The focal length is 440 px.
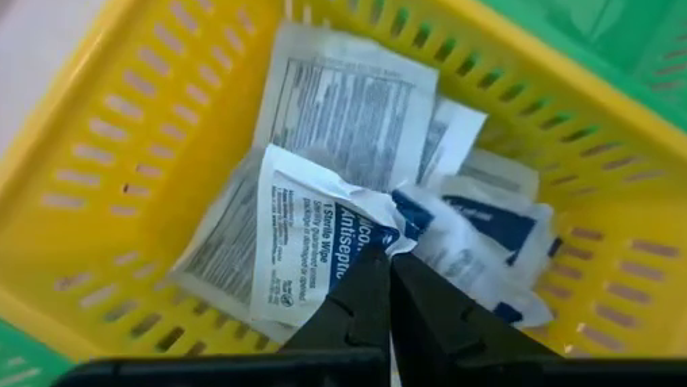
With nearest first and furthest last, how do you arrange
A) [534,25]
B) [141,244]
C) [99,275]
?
[534,25] < [99,275] < [141,244]

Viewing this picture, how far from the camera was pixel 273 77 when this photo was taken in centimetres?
13.4

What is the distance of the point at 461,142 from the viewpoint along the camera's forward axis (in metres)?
0.123

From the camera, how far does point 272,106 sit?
0.437 ft

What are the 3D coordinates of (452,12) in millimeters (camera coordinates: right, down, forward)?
(25, -42, 100)

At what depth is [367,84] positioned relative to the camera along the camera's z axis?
12.8 centimetres

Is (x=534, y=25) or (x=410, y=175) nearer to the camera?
(x=534, y=25)

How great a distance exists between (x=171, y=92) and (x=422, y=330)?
98 mm

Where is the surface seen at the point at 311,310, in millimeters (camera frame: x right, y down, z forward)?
(-9, 32, 119)

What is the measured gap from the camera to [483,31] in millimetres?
101

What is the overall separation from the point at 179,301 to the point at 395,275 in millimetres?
77

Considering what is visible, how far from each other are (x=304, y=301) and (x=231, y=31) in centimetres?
8.4

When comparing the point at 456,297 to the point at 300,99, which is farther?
the point at 300,99

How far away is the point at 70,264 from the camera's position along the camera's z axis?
0.116m

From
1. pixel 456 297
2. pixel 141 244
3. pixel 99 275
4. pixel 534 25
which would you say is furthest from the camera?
pixel 141 244

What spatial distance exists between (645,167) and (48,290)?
0.150 metres

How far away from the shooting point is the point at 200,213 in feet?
0.493

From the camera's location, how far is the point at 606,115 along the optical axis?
102 millimetres

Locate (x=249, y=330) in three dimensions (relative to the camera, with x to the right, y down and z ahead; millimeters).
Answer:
(-28, 42, 133)

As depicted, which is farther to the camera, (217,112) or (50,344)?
(217,112)

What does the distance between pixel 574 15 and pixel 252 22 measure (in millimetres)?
116

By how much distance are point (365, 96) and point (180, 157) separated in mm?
65

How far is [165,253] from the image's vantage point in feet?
0.484
